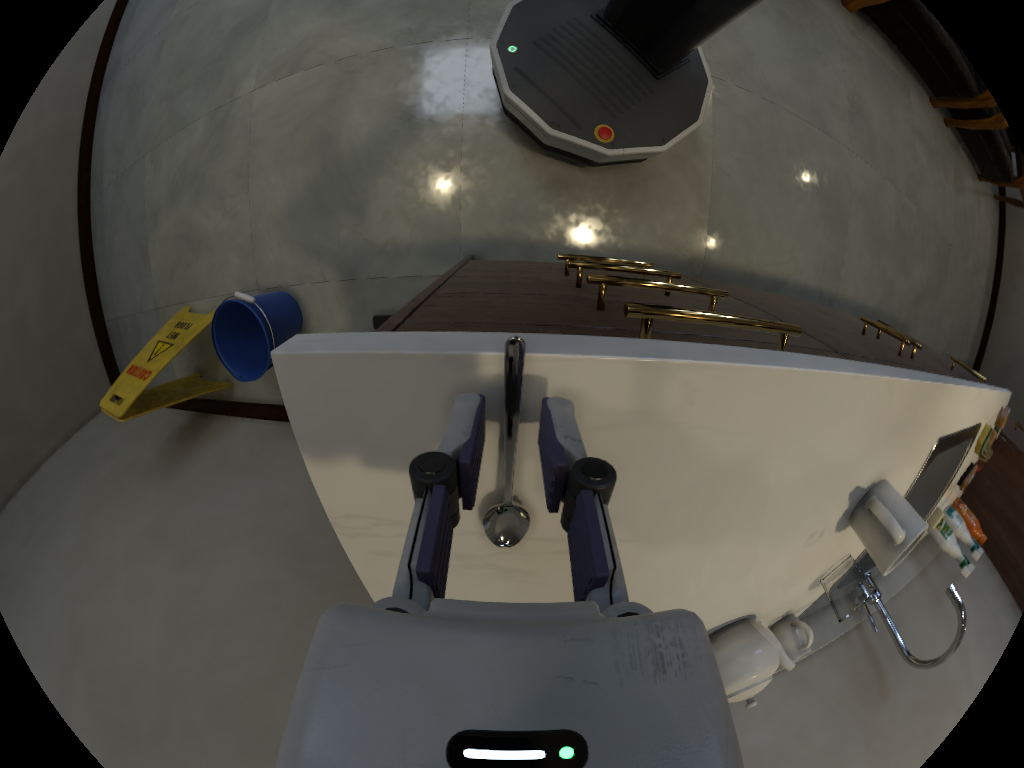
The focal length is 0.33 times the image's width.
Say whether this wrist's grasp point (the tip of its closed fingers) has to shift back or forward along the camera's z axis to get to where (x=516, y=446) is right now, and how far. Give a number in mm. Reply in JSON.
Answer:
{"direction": "forward", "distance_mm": 33}

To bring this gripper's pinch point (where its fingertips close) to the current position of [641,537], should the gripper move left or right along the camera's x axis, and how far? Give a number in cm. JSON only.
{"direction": "right", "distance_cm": 9.5}

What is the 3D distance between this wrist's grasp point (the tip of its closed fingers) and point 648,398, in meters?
0.078

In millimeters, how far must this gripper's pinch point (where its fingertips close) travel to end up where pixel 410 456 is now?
76

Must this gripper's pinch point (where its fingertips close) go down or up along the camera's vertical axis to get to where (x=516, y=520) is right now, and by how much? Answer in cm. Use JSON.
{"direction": "down", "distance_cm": 6.4}

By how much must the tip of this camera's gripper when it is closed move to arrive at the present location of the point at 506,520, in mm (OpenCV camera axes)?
(-4, 64, 68)

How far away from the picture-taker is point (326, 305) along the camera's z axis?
3.417ft

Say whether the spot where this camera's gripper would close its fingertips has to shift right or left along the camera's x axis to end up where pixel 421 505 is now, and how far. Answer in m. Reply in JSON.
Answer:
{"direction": "left", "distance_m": 0.025}

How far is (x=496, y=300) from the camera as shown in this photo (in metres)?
0.420

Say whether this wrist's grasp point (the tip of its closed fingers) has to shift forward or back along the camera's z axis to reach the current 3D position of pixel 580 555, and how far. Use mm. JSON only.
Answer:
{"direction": "back", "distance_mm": 52}

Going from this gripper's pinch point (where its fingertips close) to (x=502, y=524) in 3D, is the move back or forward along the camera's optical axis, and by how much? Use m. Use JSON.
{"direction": "forward", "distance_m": 0.069}

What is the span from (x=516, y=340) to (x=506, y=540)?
135 millimetres

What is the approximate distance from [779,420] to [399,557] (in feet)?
0.959

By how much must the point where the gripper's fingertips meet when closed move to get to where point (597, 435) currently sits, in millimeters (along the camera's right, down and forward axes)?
(45, 5, 40)

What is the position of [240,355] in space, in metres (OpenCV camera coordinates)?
(-0.964, -0.101, 0.926)

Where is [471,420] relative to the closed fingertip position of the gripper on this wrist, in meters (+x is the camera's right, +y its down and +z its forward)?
(-0.015, -0.009, -0.012)

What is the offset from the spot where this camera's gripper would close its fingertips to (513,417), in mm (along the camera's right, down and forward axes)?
(1, -6, 28)

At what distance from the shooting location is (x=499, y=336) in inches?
6.82

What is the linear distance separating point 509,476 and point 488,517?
1.67 inches

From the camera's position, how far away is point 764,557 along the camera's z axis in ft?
0.837
